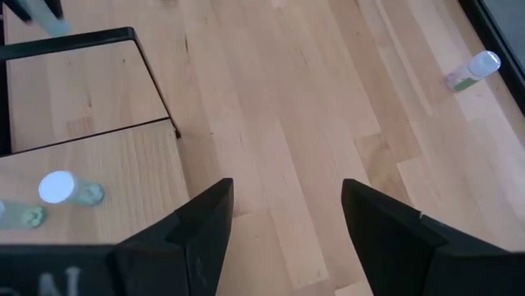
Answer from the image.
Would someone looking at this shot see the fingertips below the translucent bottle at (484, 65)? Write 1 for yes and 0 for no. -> 1
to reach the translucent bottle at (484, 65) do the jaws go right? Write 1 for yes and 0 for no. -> 1
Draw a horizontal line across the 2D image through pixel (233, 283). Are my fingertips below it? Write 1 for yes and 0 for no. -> 0
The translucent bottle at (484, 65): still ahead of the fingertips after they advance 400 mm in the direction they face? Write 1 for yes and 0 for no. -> 0
